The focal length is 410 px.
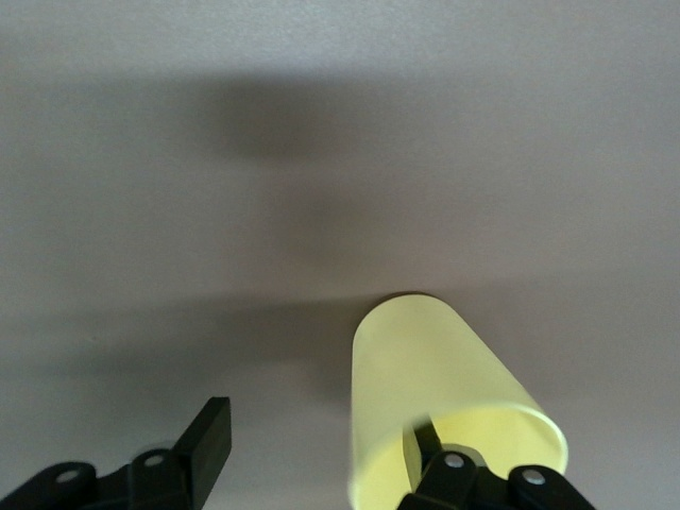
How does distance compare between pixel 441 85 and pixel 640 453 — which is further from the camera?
pixel 640 453

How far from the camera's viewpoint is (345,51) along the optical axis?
0.485 feet

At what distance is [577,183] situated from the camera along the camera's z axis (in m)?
0.181

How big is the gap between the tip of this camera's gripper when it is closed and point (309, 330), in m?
0.050

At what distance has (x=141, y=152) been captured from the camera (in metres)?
0.158

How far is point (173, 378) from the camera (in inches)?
8.40

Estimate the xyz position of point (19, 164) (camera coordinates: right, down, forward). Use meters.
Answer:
(-0.123, -0.036, 0.156)

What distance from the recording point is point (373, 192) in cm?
17.5

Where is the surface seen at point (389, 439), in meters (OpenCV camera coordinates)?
(0.014, 0.056, 0.128)

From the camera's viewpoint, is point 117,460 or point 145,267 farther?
point 117,460

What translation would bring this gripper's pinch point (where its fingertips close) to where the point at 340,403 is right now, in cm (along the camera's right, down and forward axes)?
(0.9, 1.9, 6.8)

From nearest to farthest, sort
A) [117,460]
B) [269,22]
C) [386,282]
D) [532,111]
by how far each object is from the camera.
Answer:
[269,22]
[532,111]
[386,282]
[117,460]

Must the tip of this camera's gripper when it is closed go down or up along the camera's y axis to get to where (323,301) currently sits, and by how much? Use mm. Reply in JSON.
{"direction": "up", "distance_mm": 42}

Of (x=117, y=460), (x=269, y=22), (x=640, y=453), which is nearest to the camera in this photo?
(x=269, y=22)

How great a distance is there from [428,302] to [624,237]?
0.099 m

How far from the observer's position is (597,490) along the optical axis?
0.977 ft

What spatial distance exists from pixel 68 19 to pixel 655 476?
0.425 metres

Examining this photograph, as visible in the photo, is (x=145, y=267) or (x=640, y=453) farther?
(x=640, y=453)

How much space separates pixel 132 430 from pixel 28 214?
5.15 inches

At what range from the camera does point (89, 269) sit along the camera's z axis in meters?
0.179

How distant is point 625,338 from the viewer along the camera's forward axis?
228mm

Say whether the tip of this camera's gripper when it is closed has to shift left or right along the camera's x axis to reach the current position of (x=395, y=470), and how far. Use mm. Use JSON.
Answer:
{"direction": "right", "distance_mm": 31}

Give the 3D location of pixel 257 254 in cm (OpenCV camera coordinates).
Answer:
(-3.8, -0.2, 18.4)

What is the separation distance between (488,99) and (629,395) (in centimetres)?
21.0

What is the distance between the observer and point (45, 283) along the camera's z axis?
0.592 feet

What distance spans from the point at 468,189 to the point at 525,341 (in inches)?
3.87

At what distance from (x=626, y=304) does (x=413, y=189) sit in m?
0.138
